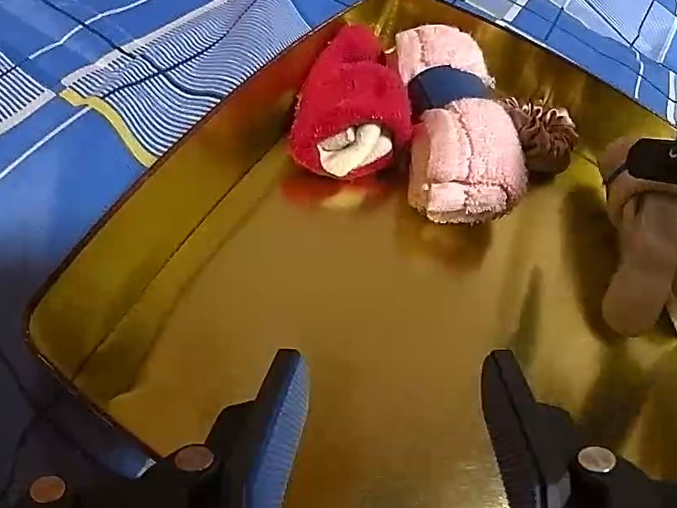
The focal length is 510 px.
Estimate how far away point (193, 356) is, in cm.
16.2
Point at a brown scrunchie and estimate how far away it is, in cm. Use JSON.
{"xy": [545, 134], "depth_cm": 27.0}
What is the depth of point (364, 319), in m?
0.192
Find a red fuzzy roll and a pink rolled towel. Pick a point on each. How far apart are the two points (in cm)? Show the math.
Red fuzzy roll: pixel (352, 105), depth ≈ 22.4 cm
Pink rolled towel: pixel (463, 138), depth ≈ 21.1 cm
Difference in the image plane ≈ 5.1 cm
Depth difference = 22.4 - 21.1 = 1.3 cm
Straight-line distance = √(difference in the image plane² + depth difference²) = √(5.1² + 1.3²) = 5.3 cm
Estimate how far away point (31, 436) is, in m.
0.125
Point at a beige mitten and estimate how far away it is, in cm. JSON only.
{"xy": [652, 254], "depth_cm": 22.0}
